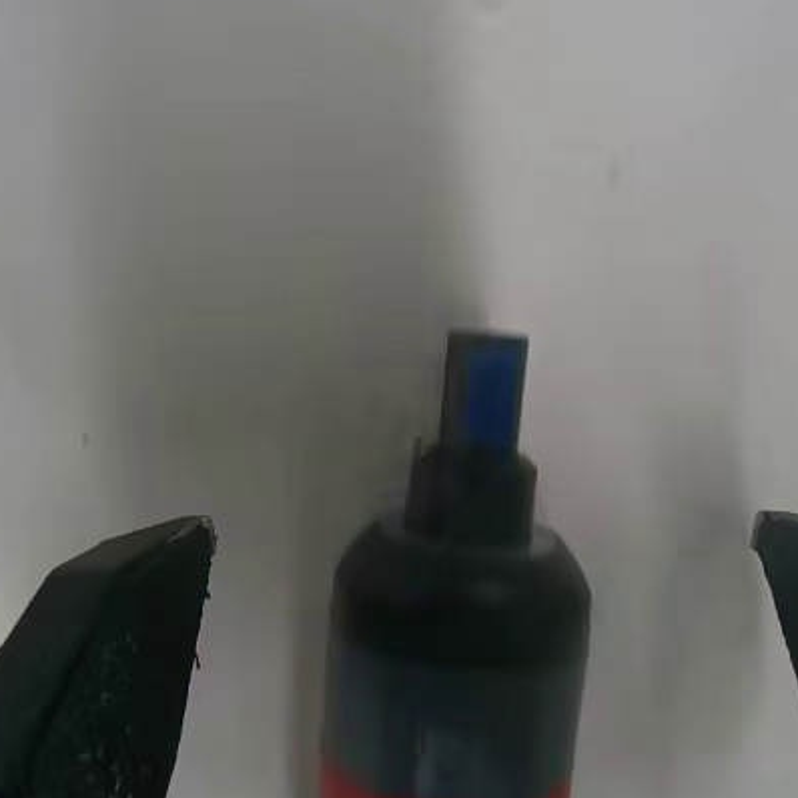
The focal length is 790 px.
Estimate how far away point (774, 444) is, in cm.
10.7
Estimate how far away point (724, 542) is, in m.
0.109
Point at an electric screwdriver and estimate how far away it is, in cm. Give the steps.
Position in the image: (454, 768)
Endpoints: (327, 633), (587, 651)
Apparent size = sqrt((587 - 327)**2 + (651 - 633)**2) = 261 px
Actual size ~ 3.1 cm
Depth = focal length * actual size / apparent size = 790 * 3.1 / 261 = 9.4 cm
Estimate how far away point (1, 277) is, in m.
0.104
